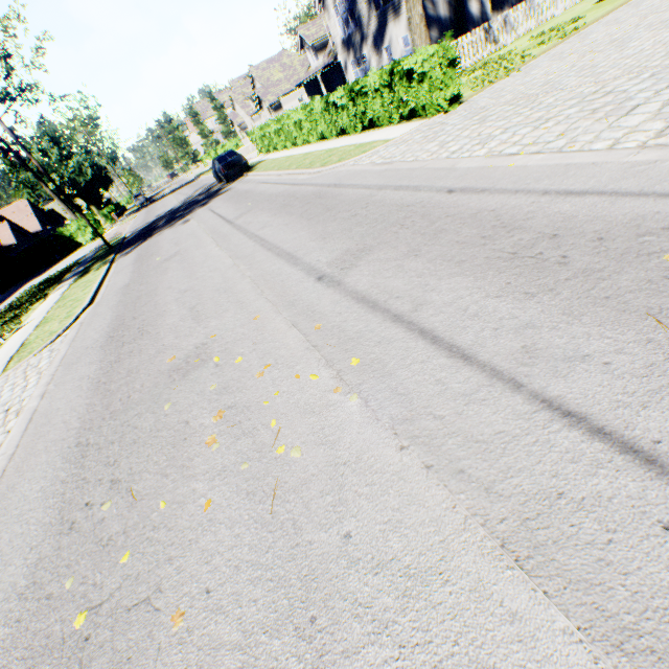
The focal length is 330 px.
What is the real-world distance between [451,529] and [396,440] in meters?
0.69

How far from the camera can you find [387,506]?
2.15 m

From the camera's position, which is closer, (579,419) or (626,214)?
(579,419)

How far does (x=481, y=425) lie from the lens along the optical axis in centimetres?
230

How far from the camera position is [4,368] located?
28.8 feet

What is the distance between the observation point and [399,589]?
1.79 meters

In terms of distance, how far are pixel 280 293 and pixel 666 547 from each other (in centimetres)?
482

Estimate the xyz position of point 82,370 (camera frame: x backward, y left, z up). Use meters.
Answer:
(-6.42, 4.85, -0.69)

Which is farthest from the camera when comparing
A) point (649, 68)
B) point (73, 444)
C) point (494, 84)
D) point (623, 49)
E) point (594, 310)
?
point (494, 84)

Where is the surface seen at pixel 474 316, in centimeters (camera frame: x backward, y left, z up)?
(-313, -131, 17)

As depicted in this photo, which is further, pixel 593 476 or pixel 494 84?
pixel 494 84

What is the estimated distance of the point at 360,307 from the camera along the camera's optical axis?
4.07 meters

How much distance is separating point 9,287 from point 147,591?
44.9 m

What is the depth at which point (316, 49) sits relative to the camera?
30609 millimetres

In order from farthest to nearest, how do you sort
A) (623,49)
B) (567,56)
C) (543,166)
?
(567,56) → (623,49) → (543,166)

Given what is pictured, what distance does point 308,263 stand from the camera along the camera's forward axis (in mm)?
5809

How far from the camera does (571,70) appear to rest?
8.29 meters

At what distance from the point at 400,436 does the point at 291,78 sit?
5275 cm

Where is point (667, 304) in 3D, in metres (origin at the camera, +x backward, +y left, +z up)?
(-2.40, -2.39, 0.21)

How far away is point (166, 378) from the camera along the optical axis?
4.75 meters

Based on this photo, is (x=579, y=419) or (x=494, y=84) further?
(x=494, y=84)

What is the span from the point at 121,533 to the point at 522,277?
14.2 ft

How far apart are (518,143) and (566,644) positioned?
6.81 meters
